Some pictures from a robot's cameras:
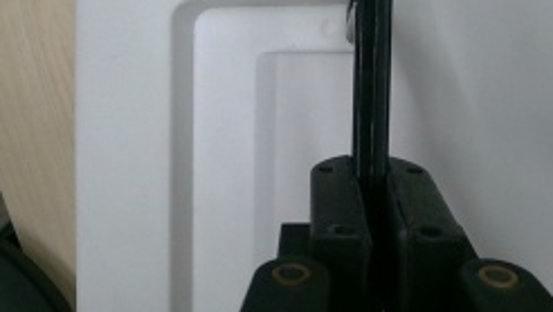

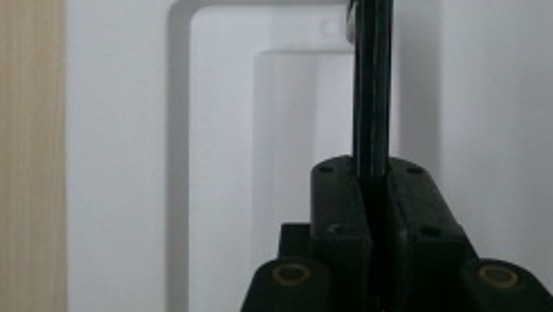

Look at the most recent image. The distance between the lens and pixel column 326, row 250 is 7.9cm.
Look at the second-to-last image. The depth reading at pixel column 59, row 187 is 31.0cm.
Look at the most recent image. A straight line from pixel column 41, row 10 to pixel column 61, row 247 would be 16.0cm long.
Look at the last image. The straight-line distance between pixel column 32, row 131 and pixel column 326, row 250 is 31.2cm.
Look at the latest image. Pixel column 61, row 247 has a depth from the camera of 33.8cm.
